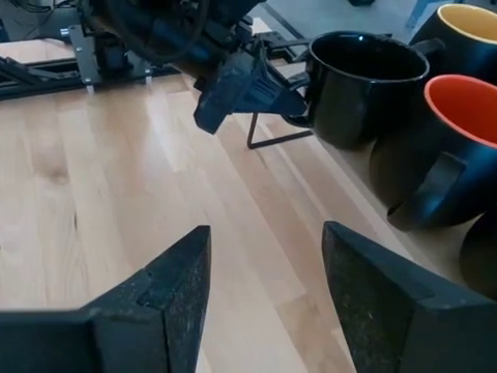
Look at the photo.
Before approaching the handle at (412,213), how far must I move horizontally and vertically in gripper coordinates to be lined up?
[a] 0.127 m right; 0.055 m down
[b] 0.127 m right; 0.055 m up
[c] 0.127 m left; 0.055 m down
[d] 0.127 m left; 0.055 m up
a
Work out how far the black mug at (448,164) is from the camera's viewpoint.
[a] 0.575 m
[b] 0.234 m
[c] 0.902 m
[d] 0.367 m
b
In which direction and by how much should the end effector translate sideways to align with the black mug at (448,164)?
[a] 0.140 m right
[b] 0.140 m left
a
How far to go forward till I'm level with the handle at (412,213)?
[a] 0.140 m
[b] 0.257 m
a
